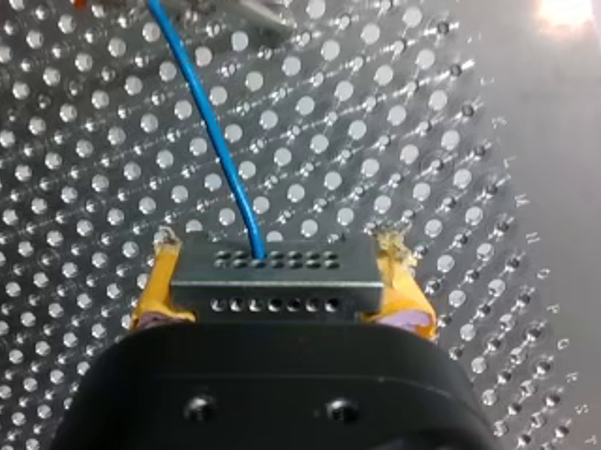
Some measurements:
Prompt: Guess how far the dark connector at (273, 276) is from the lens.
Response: The camera is 11.3 cm from the dark connector at (273, 276).

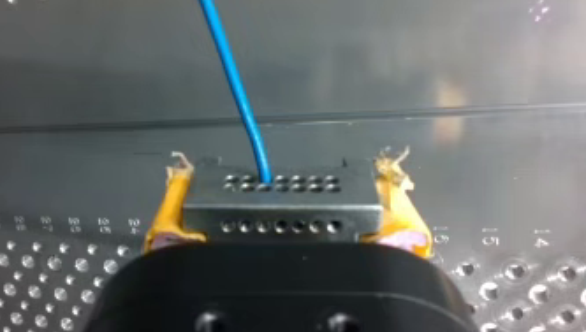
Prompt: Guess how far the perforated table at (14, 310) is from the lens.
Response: The camera is 33.8 cm from the perforated table at (14, 310).

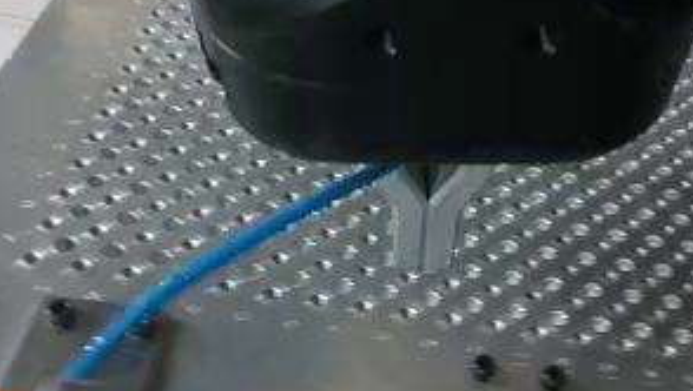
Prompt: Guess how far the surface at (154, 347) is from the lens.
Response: The camera is 28.3 cm from the surface at (154, 347).

